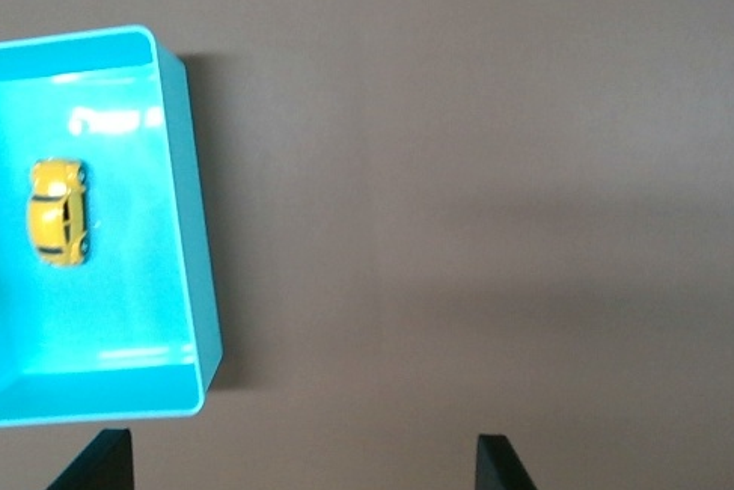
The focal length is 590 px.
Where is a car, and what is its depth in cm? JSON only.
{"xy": [58, 213], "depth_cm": 54.5}
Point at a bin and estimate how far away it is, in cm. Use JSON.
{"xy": [190, 210], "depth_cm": 52.6}
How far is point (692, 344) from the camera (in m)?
0.566
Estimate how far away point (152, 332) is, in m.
0.594
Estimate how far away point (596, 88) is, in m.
0.537
